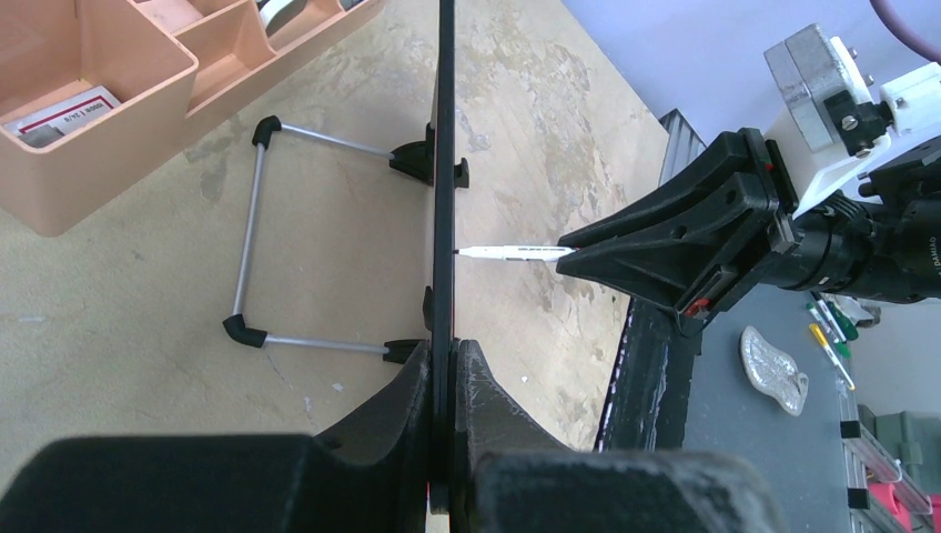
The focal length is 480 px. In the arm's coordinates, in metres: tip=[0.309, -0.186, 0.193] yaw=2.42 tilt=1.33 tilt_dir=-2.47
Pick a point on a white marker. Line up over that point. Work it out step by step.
White marker: pixel (547, 254)
Going straight down, the gripper lands at: (289, 420)
Offset right in the image ≈ 0.121 m
Offset up in the image ≈ 0.102 m
Image right, in the arm's axes = (cos(yaw), sin(yaw)) = (cos(2.42), sin(2.42)) = (-0.751, 0.661)
Image up, in the arm's axes = (-sin(yaw), cos(yaw)) = (-0.661, -0.751)
Move = offset right × image right + offset up × image up = 0.121 × (-0.751, 0.661) + 0.102 × (-0.661, -0.751) = (-0.158, 0.003) m
Goal = tip + move = (0.309, -0.186) + (-0.158, 0.003) = (0.151, -0.183) m
Length of the move = √((-0.158)² + 0.003²) = 0.158 m
Lined up before moving (within 0.02 m)? 0.158 ≥ 0.02, so no
